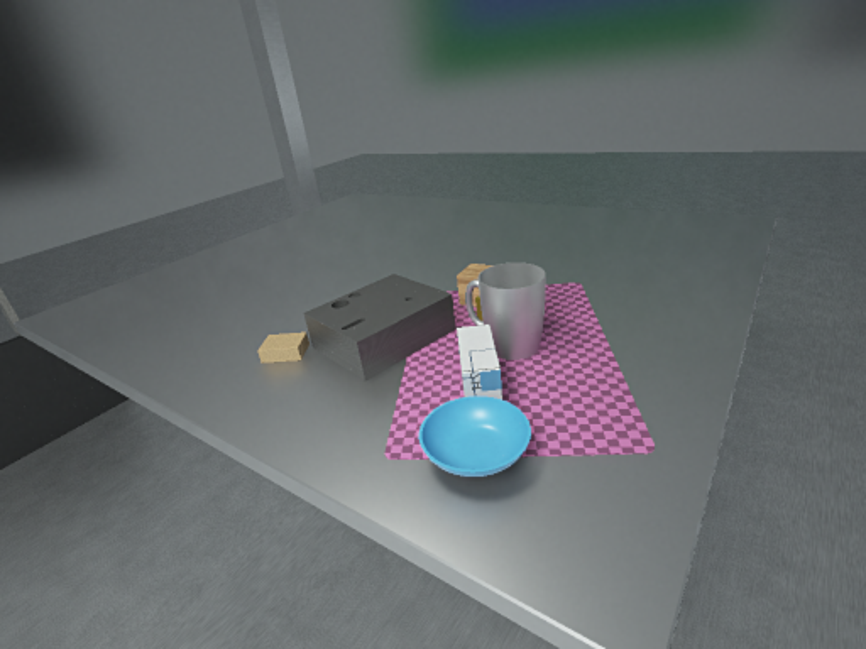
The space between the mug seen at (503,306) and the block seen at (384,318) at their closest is 1.2 inches.
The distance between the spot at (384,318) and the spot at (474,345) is 5.6 inches.
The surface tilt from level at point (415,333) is 90°.
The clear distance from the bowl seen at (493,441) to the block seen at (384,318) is 5.5 inches.
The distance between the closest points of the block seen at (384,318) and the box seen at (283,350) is 0.4 inches.
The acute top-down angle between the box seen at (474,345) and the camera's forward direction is 3°.
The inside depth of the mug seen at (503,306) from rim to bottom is 3.9 inches.
